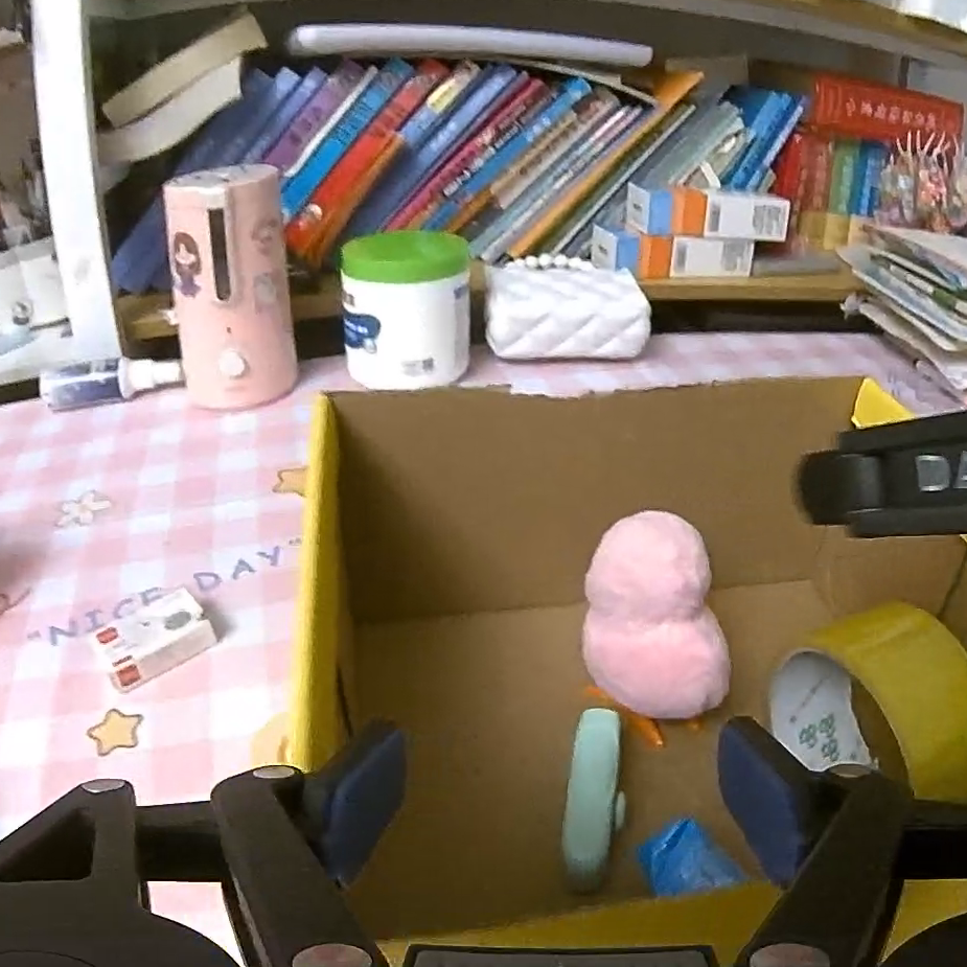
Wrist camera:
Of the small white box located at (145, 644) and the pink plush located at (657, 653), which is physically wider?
the pink plush
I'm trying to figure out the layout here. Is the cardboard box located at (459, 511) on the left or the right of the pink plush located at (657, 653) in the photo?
left
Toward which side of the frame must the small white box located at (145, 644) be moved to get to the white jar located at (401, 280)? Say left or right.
right
